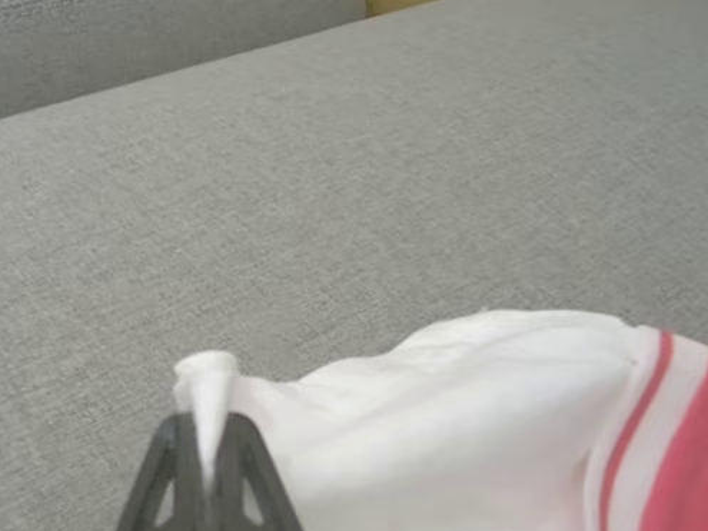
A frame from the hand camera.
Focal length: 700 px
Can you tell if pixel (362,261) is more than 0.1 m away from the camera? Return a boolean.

true

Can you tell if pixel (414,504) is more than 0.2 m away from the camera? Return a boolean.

false

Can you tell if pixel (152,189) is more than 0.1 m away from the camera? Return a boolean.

true

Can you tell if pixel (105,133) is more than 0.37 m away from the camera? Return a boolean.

false

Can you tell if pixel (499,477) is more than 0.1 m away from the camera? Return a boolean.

true

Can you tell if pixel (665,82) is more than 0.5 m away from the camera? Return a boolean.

false

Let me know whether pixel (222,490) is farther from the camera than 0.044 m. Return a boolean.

true

